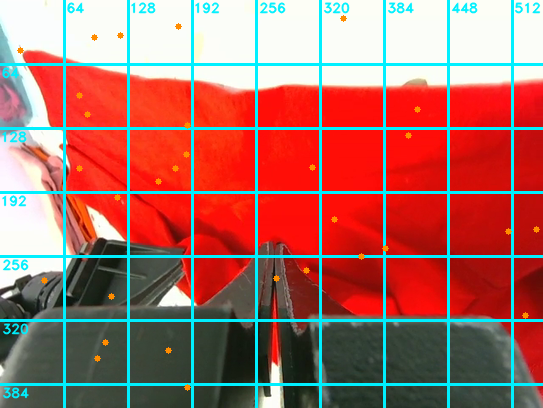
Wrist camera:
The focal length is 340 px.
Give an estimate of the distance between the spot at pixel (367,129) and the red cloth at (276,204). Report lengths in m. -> 0.082 m
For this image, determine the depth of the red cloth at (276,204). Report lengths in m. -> 0.200 m
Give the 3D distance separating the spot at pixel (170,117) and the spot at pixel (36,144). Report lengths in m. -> 0.641 m
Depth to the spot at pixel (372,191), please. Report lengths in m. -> 0.148 m
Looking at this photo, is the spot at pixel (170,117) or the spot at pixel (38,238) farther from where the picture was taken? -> the spot at pixel (38,238)
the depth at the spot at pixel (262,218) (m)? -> 0.218 m
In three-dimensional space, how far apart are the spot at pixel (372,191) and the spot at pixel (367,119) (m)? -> 0.033 m
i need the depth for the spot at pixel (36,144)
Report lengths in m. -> 0.715 m
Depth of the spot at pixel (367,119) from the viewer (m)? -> 0.132 m
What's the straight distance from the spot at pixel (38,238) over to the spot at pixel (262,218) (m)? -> 0.893 m
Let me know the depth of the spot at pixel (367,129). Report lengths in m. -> 0.134 m
